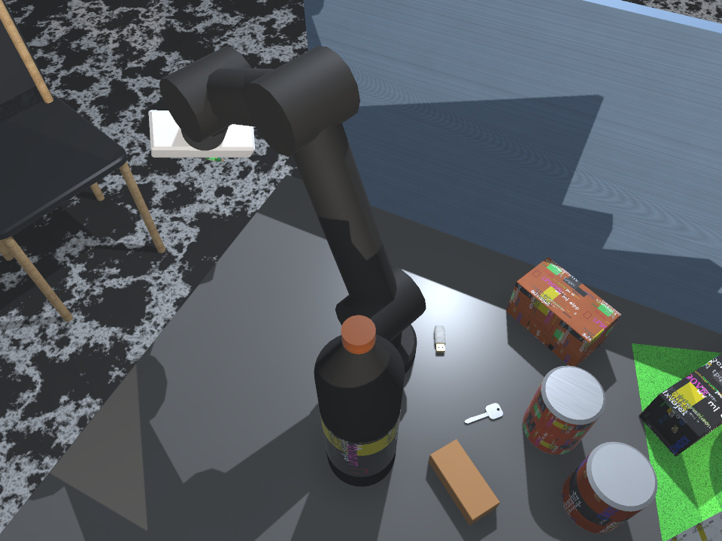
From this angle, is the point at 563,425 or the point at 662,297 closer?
the point at 563,425

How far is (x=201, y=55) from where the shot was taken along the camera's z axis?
2.821 meters

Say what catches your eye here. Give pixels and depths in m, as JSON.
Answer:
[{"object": "key", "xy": [489, 412], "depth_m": 0.794}, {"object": "box", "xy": [561, 312], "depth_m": 0.797}]

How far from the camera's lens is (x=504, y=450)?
768mm

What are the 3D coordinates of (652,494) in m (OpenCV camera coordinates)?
(0.306, 0.235, 0.628)

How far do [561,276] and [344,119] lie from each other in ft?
1.327

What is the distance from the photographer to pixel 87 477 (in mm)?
752

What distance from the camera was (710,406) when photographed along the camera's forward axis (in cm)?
72.6

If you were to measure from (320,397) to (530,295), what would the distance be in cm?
37.5

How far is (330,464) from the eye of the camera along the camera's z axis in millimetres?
743

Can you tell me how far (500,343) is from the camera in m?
0.858

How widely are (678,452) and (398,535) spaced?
367 millimetres

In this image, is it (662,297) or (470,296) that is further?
(662,297)

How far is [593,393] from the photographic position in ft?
2.279

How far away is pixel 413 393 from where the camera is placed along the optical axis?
0.815 m

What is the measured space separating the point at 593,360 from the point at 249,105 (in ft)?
1.905

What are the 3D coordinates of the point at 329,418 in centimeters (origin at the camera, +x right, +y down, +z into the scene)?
(-3.2, 14.8, 59.7)

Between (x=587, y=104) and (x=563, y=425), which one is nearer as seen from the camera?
(x=563, y=425)
